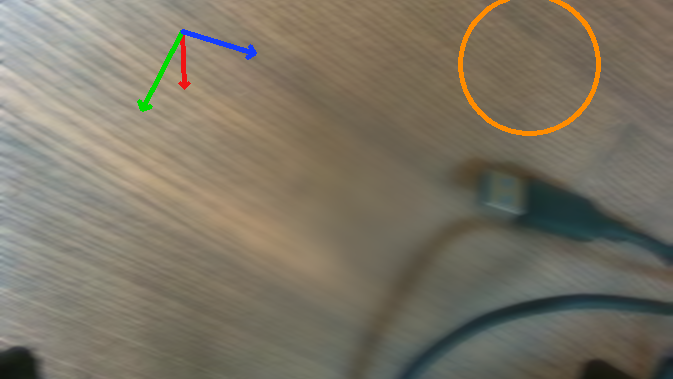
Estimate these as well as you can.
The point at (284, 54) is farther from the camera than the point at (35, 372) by six centimetres.
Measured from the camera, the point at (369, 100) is sixteen centimetres away.
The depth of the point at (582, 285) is nineteen centimetres.
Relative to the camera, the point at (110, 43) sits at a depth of fourteen centimetres.
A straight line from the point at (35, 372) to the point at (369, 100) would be eleven centimetres long.
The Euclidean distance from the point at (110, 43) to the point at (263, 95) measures four centimetres.
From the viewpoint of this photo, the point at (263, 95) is fifteen centimetres away.
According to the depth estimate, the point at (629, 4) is seventeen centimetres from the camera.
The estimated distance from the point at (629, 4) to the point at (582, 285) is nine centimetres.
